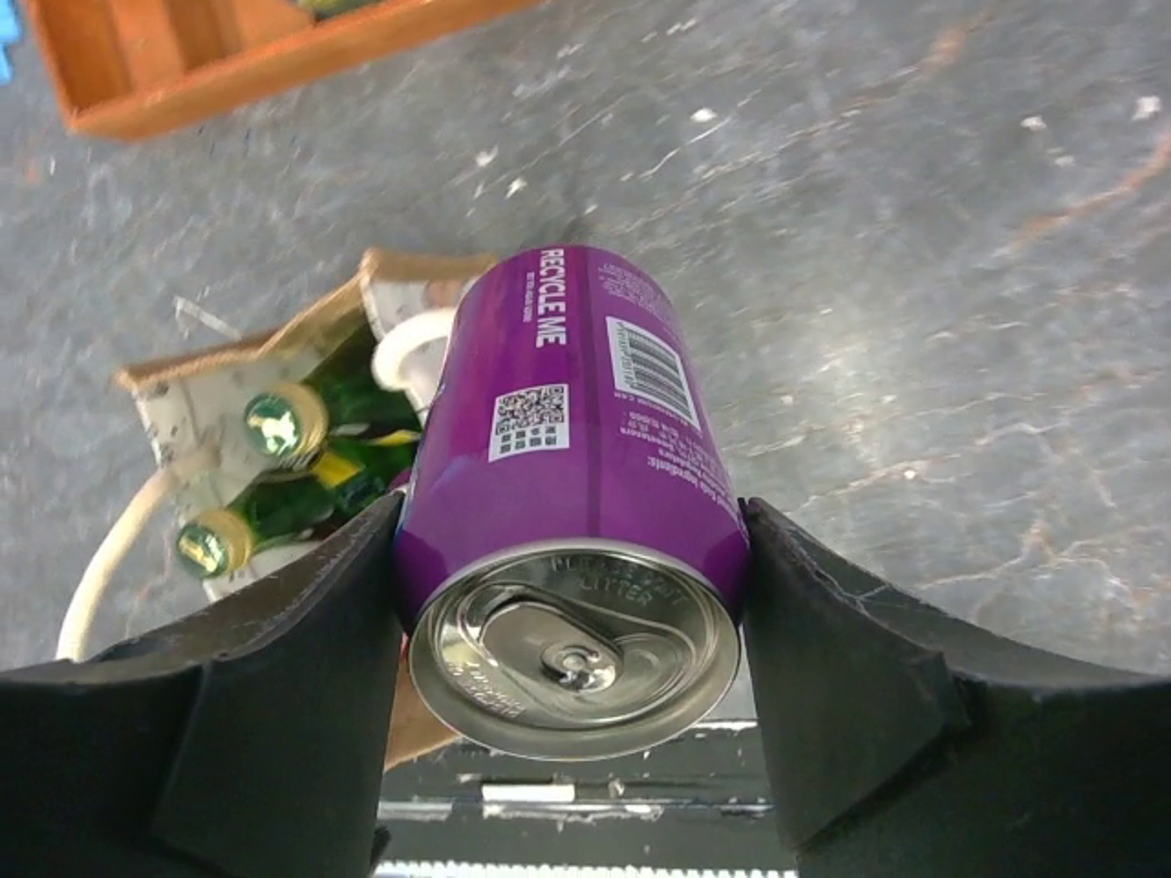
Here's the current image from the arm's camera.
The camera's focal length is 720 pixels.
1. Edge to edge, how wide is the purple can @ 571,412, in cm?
Probably around 5.6 centimeters.
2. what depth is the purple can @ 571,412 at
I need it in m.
Depth: 0.115 meters.
